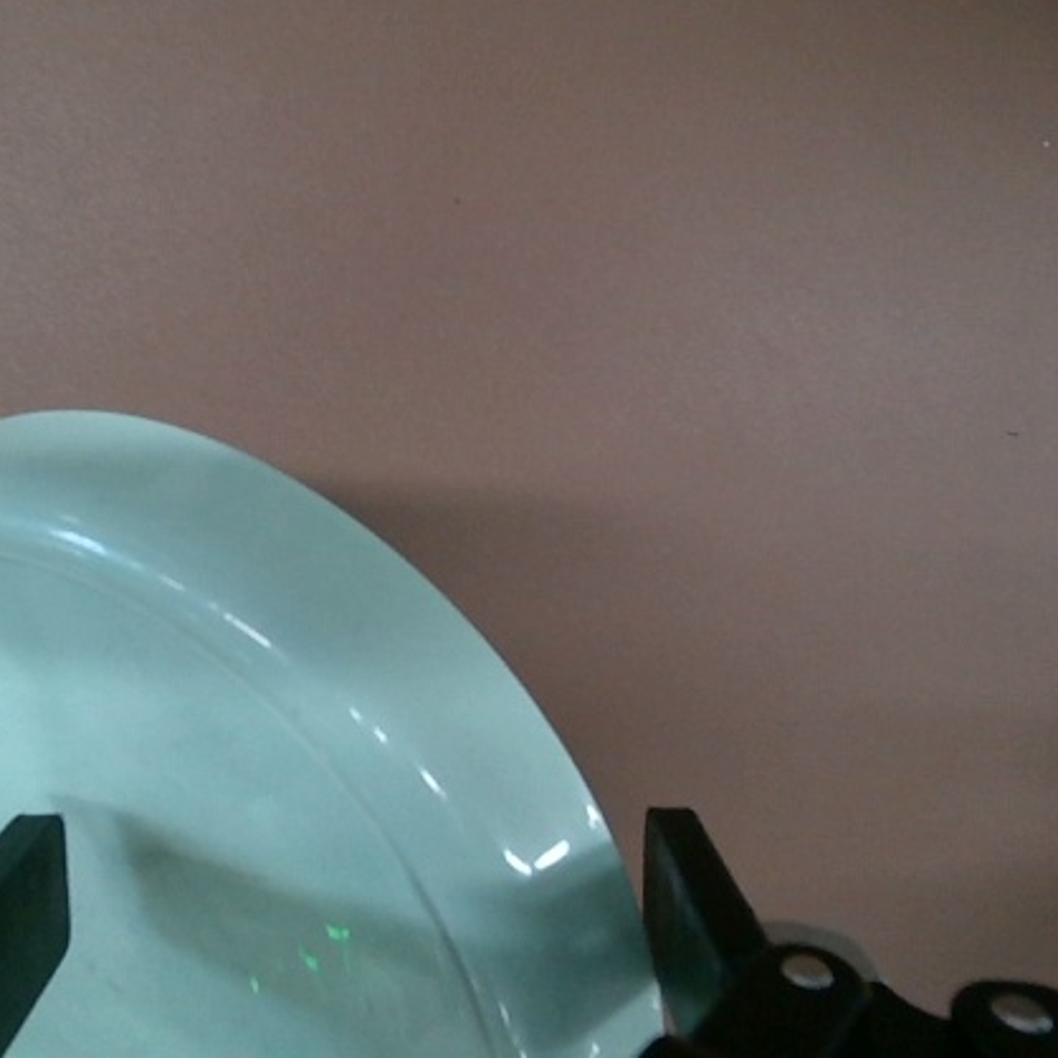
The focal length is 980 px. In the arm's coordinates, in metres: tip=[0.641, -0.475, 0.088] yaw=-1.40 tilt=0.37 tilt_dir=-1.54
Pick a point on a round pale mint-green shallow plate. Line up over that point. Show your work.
Round pale mint-green shallow plate: at (340, 844)
Spot straight below the gripper: (356, 832)
Error right in the image ≈ -0.013 m
Error up in the image ≈ 0.019 m
Image right, in the arm's axes = (cos(yaw), sin(yaw)) = (cos(-1.40), sin(-1.40)) = (0.170, -0.985)
Image up, in the arm's axes = (-sin(yaw), cos(yaw)) = (0.985, 0.170)
Move = error right · image right + error up · image up = -0.013 · (0.170, -0.985) + 0.019 · (0.985, 0.170) = (0.017, 0.016) m
Goal = tip + move = (0.641, -0.475) + (0.017, 0.016) = (0.658, -0.459) m
Distance to move = √(0.017² + 0.016²) = 0.023 m
Lined up to begin with (within 0.02 m)? 0.023 ≥ 0.02, so no
